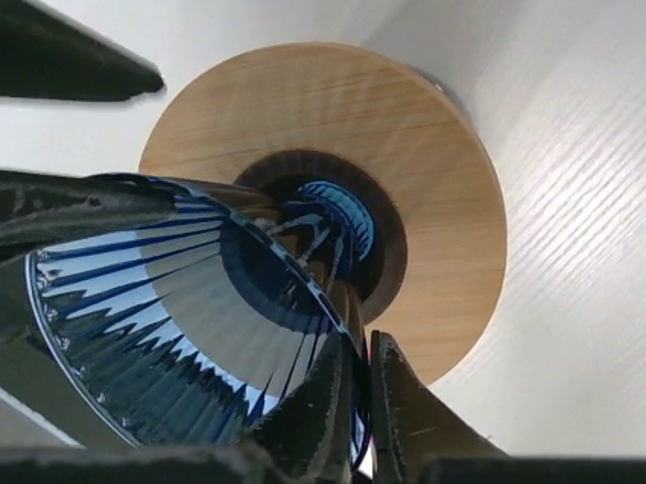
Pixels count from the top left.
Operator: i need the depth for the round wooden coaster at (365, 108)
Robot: 0.164 m
